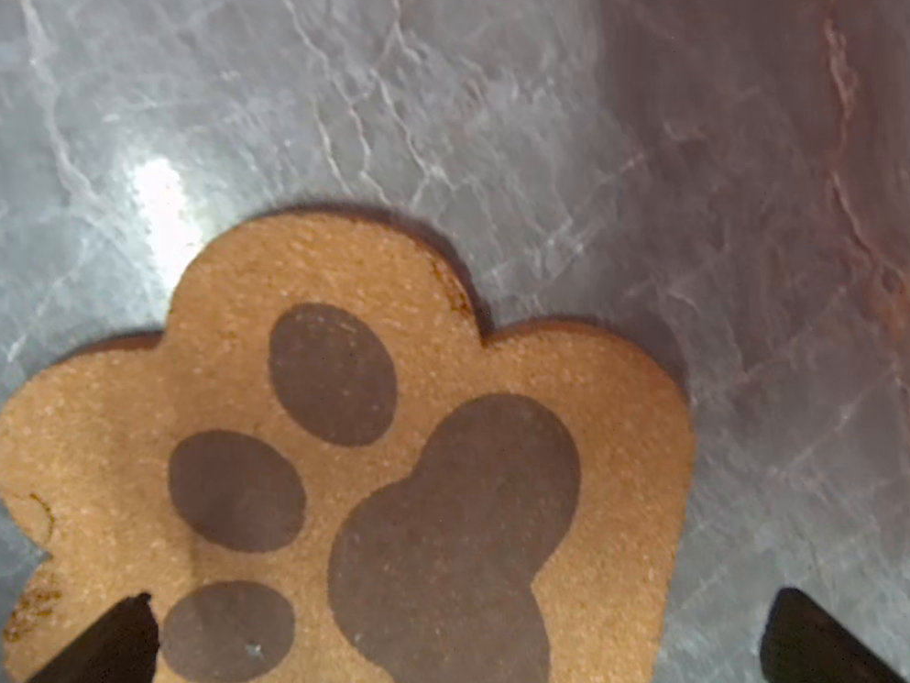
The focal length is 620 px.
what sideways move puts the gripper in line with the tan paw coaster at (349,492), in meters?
Left by 0.019 m
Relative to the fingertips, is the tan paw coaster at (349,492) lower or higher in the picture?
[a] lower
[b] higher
[b] higher
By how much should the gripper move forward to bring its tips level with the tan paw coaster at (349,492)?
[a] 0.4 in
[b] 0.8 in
[b] 0.8 in
